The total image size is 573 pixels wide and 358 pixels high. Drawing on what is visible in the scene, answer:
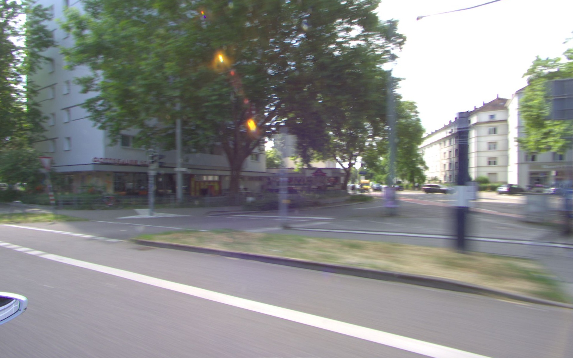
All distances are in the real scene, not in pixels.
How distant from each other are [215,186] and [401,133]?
26.9m

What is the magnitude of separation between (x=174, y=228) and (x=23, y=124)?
26156mm

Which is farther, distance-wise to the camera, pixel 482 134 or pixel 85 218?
pixel 482 134

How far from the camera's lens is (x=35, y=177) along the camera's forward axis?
20.6m

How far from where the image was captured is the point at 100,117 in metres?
22.0

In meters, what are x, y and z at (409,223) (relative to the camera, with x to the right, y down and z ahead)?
(4.49, 1.36, 10.72)

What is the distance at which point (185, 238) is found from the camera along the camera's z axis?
320 inches

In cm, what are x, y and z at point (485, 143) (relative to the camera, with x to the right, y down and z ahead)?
(4031, -804, 5959)

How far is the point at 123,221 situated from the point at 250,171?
3235cm

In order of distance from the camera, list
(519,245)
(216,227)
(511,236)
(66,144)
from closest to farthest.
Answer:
(519,245) → (511,236) → (216,227) → (66,144)

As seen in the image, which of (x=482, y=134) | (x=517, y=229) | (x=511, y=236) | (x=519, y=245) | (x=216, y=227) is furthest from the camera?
(x=482, y=134)

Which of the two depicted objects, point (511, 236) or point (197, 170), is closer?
point (511, 236)

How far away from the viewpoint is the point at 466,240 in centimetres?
589

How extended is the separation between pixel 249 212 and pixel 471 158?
43.9 feet

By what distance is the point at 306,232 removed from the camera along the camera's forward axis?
378 inches

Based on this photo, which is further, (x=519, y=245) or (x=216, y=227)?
(x=216, y=227)

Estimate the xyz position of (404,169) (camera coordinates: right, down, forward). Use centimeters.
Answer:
(3078, -390, 7690)

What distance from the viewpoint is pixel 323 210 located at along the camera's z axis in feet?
64.4

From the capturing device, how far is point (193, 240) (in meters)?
7.86

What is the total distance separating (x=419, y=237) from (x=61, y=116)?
36.7 m

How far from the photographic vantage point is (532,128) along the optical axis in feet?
125

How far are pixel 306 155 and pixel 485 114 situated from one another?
5031 centimetres

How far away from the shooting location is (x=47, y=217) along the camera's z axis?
1494 centimetres
